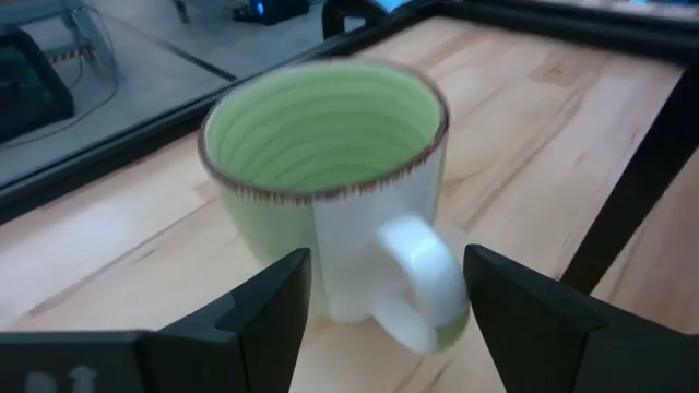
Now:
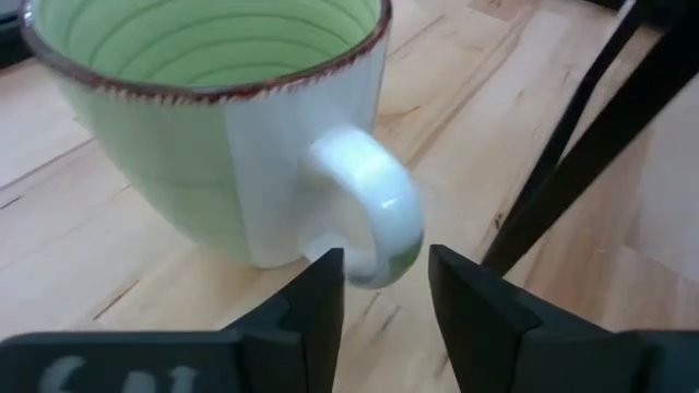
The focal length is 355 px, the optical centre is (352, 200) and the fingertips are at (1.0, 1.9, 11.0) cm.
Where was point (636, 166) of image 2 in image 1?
out of view
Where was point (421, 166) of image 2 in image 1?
[479, 226]
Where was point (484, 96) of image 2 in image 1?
[543, 160]
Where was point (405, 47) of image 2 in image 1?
[465, 118]
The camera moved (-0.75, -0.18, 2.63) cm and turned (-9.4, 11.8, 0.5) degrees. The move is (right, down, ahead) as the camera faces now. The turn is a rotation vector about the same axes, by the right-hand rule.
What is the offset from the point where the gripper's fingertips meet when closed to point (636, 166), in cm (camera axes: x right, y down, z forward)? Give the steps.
Match in image 1: out of view, so can't triangulate
Depth: about 21.6 cm
Right of the camera: about 17.5 cm
Down from the camera: about -2.1 cm
Offset = (right, down, depth) - fingertips = (17.5, -2.1, 21.6) - (1.0, 1.9, 11.0) = (16.5, -4.0, 10.6) cm
Between the fingers? no
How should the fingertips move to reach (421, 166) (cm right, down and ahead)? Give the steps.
Match in image 1: (479, 226)
Lens distortion: small
Corrected for the turn = (479, 226) rotated by (9.4, -11.8, -0.5) degrees = (401, 167)
Disparity in x = 401 - 421 = -20 px
Pixels from centre = 401 - 352 = 49 px
Depth = (focal length * move right - pixels from centre * move ahead) / disparity = (355 * (-0.75) - 49 * 2.63) / (-20) = (-266.25 - 128.87) / (-20) = -395.12 / (-20) = 19.8 cm
Right of the camera = (x - centre x) * depth / focal length = (421 - 352) * 19.8 / 355 = 3.8 cm
Down from the camera = (y - centre y) * depth / focal length = (166 - 200) * 19.8 / 355 = -1.9 cm
Offset = (right, down, depth) - fingertips = (3.8, -1.9, 19.8) - (1.0, 1.9, 11.0) = (2.8, -3.8, 8.8) cm
Between the fingers? no
